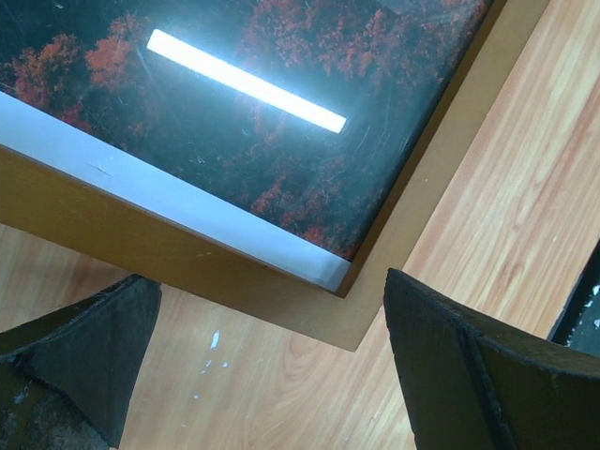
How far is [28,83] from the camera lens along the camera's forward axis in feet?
0.38

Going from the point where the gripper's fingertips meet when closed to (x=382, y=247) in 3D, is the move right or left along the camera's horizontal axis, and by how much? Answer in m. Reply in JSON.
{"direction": "right", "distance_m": 0.047}

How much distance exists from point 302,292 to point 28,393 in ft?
0.35

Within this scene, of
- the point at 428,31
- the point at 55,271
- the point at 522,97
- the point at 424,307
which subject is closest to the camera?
the point at 424,307

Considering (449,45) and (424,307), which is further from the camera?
(449,45)

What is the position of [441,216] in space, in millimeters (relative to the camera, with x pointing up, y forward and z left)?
(4, 202, -68)

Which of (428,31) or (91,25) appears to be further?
(428,31)

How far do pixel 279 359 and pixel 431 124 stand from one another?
0.401 feet

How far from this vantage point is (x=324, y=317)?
170 millimetres

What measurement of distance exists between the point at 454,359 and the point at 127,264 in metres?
0.10

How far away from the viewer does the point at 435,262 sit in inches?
8.21

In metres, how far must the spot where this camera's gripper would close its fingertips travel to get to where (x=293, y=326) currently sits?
0.03

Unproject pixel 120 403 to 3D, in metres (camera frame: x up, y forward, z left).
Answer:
(-0.052, 0.113, 0.052)

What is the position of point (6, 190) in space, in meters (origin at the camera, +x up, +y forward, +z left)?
(0.010, 0.116, 0.089)

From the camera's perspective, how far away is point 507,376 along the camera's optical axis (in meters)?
0.07

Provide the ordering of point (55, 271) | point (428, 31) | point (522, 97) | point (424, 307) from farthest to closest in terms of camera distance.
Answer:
1. point (522, 97)
2. point (428, 31)
3. point (55, 271)
4. point (424, 307)

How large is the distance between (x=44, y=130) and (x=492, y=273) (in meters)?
0.22

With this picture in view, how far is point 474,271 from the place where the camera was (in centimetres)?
22.3

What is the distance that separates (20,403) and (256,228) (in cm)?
9.9

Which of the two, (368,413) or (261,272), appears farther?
(368,413)

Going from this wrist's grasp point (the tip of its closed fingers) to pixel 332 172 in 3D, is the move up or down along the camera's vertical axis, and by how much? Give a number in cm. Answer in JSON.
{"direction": "up", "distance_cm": 4.0}

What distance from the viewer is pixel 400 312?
0.430 ft

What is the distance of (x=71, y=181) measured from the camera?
122 mm

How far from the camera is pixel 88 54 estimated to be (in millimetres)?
120

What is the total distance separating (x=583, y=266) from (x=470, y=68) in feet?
0.55

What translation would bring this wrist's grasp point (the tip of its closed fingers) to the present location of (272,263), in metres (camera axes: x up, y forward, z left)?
(0.004, 0.011, -0.001)

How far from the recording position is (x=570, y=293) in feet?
0.88
